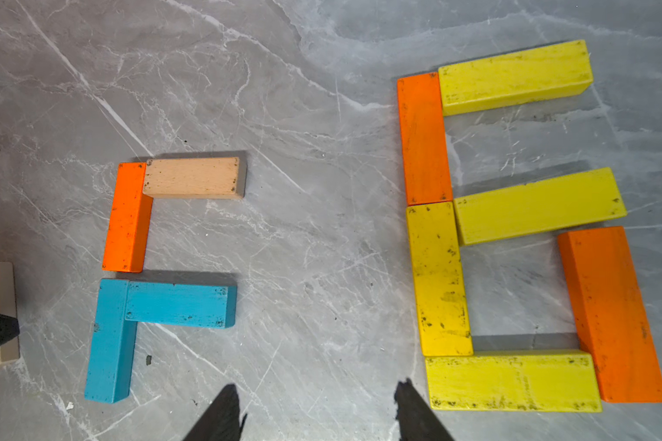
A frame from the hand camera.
The width across the yellow plank at x=543, y=73 works out to 1.3 inches.
The estimated depth of the yellow plank at x=543, y=73 from the camera is 7.5 inches.
